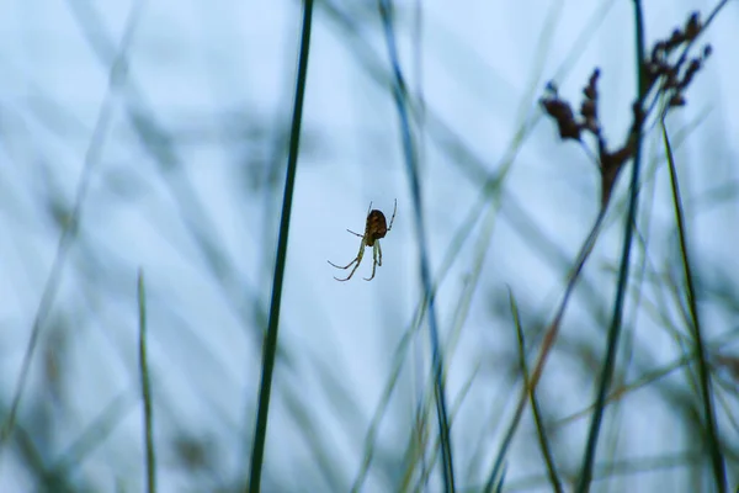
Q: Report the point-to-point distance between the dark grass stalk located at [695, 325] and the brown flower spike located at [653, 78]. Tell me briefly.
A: They're about 0.061 metres apart.
